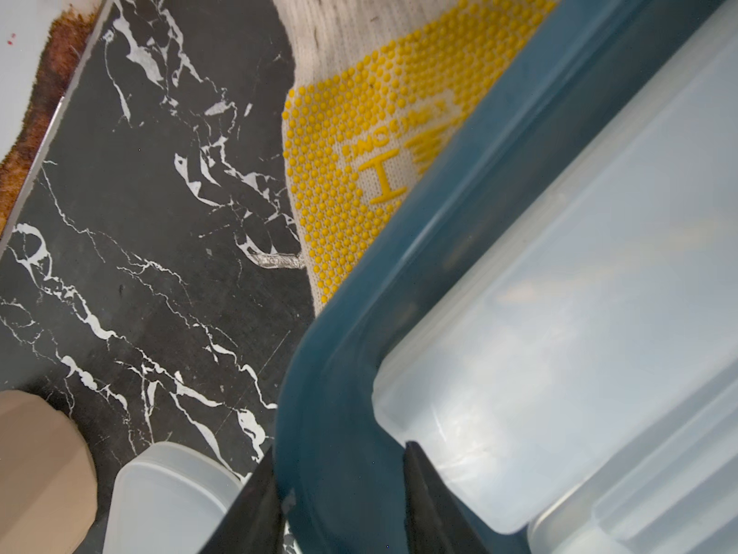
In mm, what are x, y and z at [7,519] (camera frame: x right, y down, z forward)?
(-169, 106, 131)

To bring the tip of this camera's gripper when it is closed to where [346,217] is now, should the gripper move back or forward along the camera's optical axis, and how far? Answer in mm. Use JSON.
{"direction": "forward", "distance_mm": 35}

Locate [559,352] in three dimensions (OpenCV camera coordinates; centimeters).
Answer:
(5.8, 2.2, 10.1)

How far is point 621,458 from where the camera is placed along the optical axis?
4.38 inches

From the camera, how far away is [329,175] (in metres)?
0.129

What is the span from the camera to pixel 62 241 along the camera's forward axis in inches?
6.68

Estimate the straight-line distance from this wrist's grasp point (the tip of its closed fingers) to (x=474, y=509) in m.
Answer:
0.053

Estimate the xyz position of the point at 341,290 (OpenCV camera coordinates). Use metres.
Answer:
(-0.007, 0.003, 0.068)

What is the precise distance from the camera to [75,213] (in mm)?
167

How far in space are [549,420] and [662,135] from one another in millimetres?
82

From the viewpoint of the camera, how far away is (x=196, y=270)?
0.526 feet

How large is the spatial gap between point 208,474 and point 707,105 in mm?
234

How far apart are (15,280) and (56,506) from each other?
128 mm

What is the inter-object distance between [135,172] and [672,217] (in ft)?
0.733

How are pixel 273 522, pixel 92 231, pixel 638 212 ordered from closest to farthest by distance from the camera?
pixel 273 522
pixel 638 212
pixel 92 231

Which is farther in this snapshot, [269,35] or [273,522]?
[269,35]

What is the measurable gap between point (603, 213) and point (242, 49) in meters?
0.161

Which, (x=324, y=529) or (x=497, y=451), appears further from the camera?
(x=497, y=451)

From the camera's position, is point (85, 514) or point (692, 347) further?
point (85, 514)

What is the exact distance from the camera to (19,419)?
0.515 ft

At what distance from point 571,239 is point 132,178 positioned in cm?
20.3

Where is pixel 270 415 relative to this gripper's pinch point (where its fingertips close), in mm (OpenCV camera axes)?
(-47, 18, 68)

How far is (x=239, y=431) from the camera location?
0.543ft

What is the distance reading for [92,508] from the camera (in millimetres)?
175

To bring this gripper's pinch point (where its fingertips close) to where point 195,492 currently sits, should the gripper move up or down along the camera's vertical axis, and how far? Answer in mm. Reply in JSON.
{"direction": "down", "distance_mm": 52}

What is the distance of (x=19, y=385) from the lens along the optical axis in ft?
0.607

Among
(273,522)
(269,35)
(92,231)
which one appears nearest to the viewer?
(273,522)
